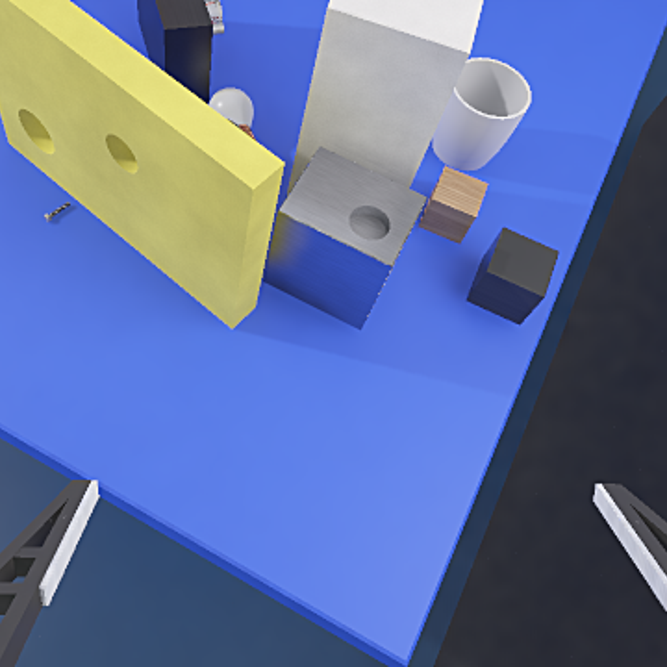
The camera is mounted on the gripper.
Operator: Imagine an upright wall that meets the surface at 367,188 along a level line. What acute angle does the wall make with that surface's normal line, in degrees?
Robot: 0°.
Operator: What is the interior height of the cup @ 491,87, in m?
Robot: 0.053 meters.
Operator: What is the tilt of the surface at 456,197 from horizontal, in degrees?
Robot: 2°.
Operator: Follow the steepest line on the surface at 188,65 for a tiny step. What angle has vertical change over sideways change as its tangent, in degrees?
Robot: 90°.
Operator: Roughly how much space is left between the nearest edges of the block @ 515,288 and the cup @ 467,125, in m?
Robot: 0.071 meters.
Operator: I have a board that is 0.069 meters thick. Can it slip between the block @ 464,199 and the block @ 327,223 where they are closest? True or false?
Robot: False.
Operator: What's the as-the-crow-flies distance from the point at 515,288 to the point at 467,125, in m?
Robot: 0.122 meters.
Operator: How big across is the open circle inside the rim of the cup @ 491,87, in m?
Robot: 0.052 meters.
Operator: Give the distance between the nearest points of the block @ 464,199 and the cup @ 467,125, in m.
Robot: 0.027 meters.
